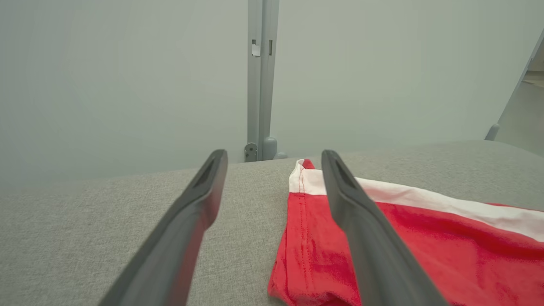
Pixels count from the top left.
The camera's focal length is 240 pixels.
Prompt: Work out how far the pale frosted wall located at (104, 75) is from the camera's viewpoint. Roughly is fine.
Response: 18in

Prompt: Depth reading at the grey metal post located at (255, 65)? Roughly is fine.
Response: 22in

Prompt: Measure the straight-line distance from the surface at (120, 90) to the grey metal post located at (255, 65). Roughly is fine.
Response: 12in

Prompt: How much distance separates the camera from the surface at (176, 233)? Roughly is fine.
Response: 3in

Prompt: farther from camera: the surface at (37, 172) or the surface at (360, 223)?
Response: The surface at (37, 172)

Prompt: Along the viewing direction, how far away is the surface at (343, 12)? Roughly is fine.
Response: 22in

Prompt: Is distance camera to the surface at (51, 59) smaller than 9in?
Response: No

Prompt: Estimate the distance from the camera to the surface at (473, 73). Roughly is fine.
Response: 30in

